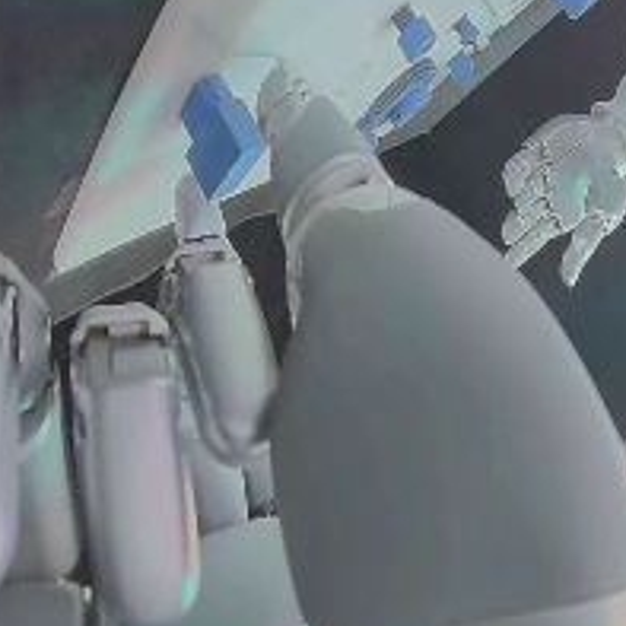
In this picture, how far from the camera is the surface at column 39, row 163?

It's roughly 9.9 cm from the lens.

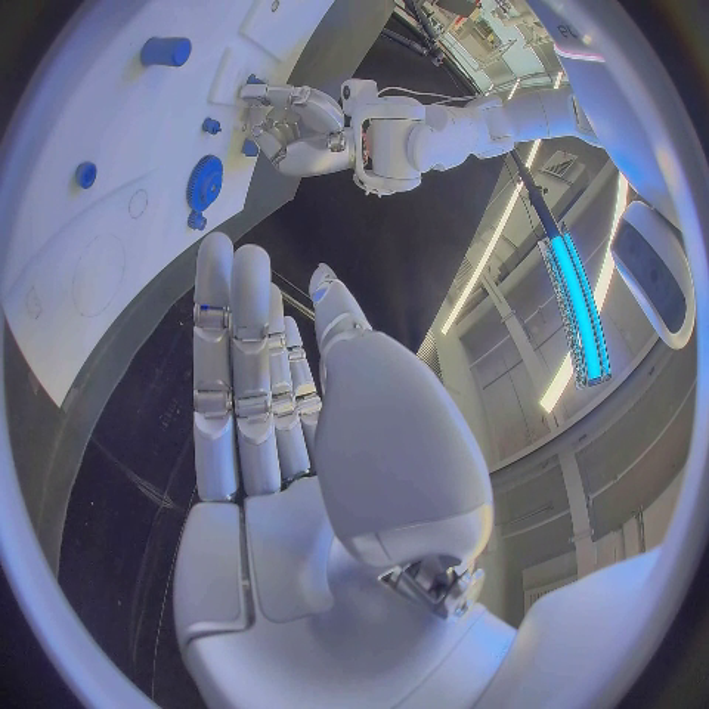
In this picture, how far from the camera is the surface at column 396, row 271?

It's roughly 124.7 cm from the lens.

